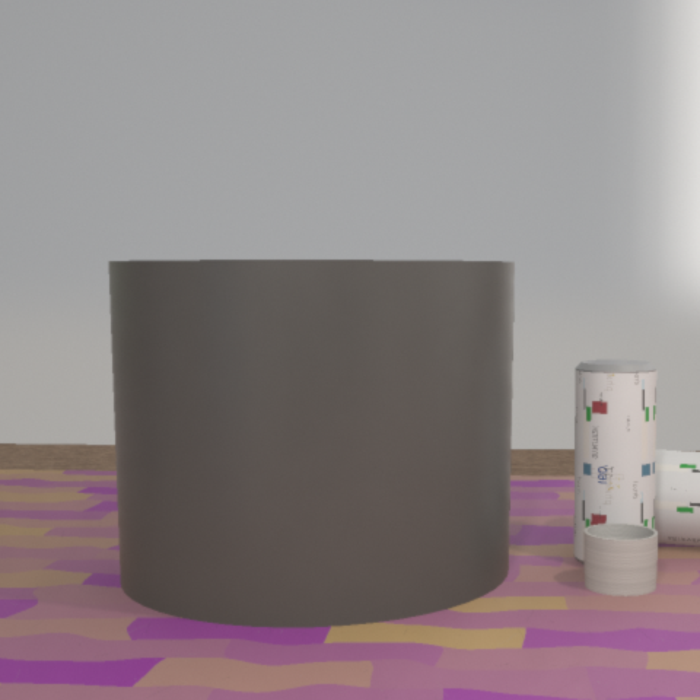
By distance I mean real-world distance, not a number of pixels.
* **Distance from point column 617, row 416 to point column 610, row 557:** 9 centimeters
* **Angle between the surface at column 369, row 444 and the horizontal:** 89°
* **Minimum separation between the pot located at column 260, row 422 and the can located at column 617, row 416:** 4 centimeters
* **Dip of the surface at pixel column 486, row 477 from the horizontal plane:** 89°
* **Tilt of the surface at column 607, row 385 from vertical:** 0°
